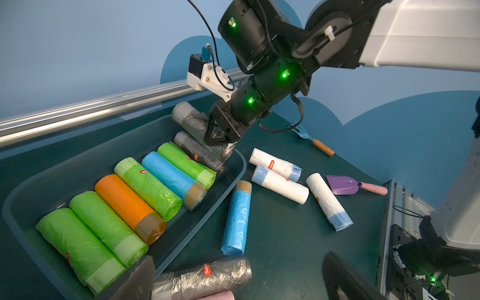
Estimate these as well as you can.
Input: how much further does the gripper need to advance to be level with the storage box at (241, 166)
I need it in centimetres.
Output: Approx. 27.6 cm.
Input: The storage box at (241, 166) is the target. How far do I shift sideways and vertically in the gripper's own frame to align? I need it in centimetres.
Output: 1.2 cm to the right; 9.5 cm down.
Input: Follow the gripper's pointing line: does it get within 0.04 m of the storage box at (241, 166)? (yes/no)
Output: No.
